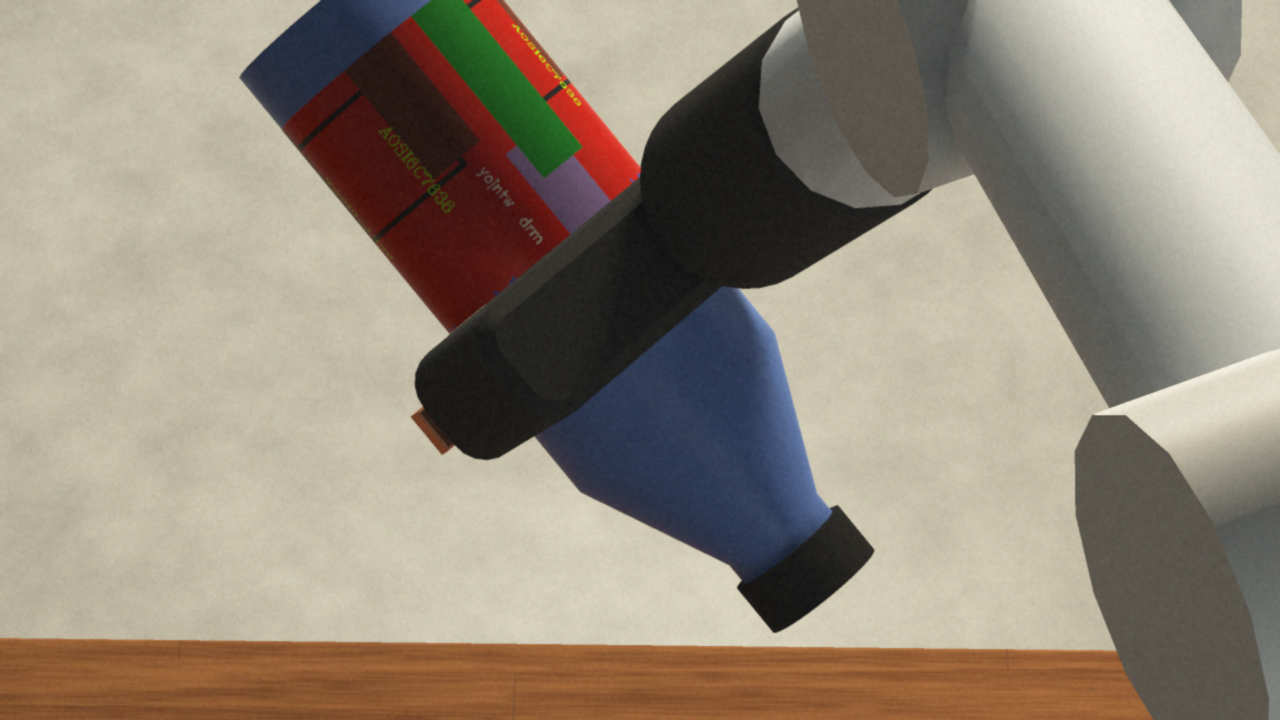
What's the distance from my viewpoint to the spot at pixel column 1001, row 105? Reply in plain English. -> 0.58 metres from the camera.
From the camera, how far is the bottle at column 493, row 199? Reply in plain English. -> 0.84 metres.
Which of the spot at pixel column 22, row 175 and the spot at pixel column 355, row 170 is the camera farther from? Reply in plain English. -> The spot at pixel column 22, row 175.
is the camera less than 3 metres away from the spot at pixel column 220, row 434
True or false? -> True
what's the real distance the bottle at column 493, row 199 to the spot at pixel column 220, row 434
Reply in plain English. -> Straight line: 1.42 metres.
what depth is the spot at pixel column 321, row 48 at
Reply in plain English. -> 0.83 metres.
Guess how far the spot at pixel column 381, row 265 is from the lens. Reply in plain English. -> Looks like 2.31 metres.
